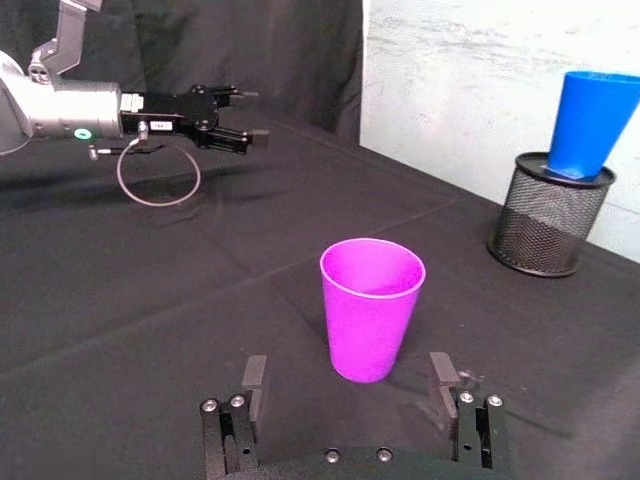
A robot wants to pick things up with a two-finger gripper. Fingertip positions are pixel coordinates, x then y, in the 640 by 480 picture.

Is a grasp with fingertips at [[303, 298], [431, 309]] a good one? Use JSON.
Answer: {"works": true}

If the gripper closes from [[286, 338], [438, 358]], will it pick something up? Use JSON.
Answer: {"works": false, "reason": "slips"}

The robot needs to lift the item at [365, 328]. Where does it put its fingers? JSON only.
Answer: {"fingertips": [[303, 291], [434, 310]]}

